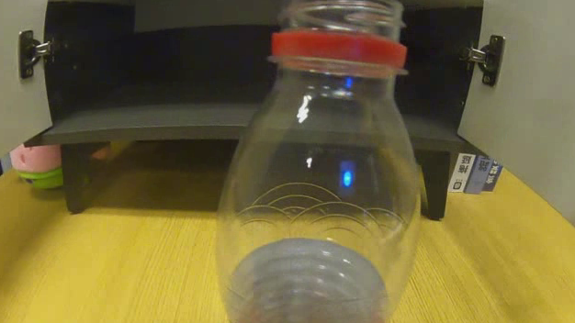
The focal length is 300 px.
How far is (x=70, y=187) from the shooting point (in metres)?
0.28

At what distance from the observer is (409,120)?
0.991ft

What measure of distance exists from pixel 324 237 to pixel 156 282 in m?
0.22

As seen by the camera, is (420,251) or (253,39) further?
(253,39)

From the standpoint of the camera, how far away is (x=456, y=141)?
257 millimetres

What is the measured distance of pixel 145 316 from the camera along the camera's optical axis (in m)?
0.19

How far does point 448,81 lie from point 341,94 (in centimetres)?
31.1

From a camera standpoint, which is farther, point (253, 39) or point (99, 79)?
point (253, 39)

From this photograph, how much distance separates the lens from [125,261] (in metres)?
0.24

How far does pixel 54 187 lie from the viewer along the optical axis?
327 mm

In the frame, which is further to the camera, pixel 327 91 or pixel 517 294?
pixel 517 294

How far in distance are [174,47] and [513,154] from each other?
52.8 centimetres

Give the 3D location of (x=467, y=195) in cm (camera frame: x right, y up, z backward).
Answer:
(27.8, -5.2, -38.9)

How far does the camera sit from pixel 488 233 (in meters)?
0.31

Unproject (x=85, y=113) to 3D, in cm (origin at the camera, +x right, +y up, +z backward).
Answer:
(-24.0, 7.5, -28.8)

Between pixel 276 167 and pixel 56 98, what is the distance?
0.33m

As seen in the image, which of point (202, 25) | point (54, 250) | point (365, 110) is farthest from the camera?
point (202, 25)

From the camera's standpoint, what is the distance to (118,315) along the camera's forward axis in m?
0.18

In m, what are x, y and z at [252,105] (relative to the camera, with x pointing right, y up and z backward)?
(-0.039, 0.071, -0.321)

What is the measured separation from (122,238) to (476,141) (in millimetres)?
380

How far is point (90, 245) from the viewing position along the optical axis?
251 millimetres

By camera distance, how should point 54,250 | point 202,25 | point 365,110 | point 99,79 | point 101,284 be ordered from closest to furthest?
point 365,110 → point 101,284 → point 54,250 → point 99,79 → point 202,25

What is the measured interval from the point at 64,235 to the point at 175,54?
1.255 ft
